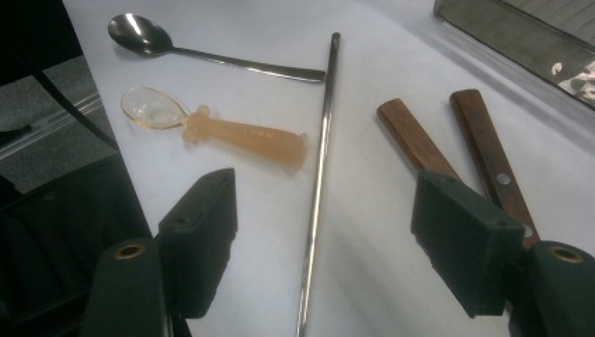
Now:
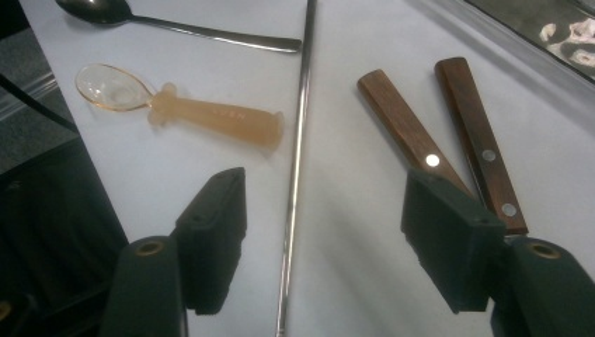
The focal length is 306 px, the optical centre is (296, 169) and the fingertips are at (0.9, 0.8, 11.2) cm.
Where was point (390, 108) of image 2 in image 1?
[408, 133]
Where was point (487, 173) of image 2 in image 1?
[502, 195]
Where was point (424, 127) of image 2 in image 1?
[440, 151]
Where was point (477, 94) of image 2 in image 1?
[491, 123]
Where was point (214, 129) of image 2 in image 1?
[242, 148]
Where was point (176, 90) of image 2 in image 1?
[209, 112]
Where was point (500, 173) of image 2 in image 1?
[515, 196]
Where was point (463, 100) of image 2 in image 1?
[477, 127]
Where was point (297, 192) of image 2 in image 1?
[318, 208]
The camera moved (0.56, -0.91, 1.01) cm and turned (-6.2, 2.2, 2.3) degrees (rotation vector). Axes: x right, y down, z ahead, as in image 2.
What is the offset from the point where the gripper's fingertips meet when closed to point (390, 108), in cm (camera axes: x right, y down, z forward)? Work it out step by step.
Same point in image 1: (408, 133)
Lens distortion: small
Without the rotation = (408, 133) rotated by (6.2, -2.2, -2.3) degrees = (395, 95)
Shift in y = 95 - 108 = -13 px
Pixels from centre = 95 - 169 = -74 px
Depth = (focal length × move down - pixels from centre × move ahead) / shift = (306 × (-0.91) - (-74) × 1.01) / (-13) = (-278.46 - (-74.74)) / (-13) = -203.72 / (-13) = 15.7 cm
Right of the camera = (x - centre x) × depth / focal length = (390 - 296) × 15.7 / 306 = 4.8 cm
Down from the camera = (y - centre y) × depth / focal length = (108 - 169) × 15.7 / 306 = -3.1 cm
From the fingertips = (right, down, depth) - fingertips = (4.8, -3.1, 15.7) - (0.9, 0.8, 11.2) = (3.9, -3.9, 4.5) cm
Would closing now pinch that exact spot? no
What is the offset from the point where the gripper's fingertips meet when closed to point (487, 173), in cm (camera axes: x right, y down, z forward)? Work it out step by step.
Same point in image 1: (502, 195)
Lens distortion: small
Without the rotation = (502, 195) rotated by (6.2, -2.2, -2.3) degrees = (485, 154)
Shift in y = 154 - 173 = -19 px
Pixels from centre = 154 - 169 = -15 px
Depth = (focal length × move down - pixels from centre × move ahead) / shift = (306 × (-0.91) - (-15) × 1.01) / (-19) = (-278.46 - (-15.15)) / (-19) = -263.31 / (-19) = 13.9 cm
Right of the camera = (x - centre x) × depth / focal length = (487 - 296) × 13.9 / 306 = 8.7 cm
Down from the camera = (y - centre y) × depth / focal length = (173 - 169) × 13.9 / 306 = 0.2 cm
From the fingertips = (right, down, depth) - fingertips = (8.7, 0.2, 13.9) - (0.9, 0.8, 11.2) = (7.8, -0.6, 2.7) cm
Would closing now pinch that exact spot? no
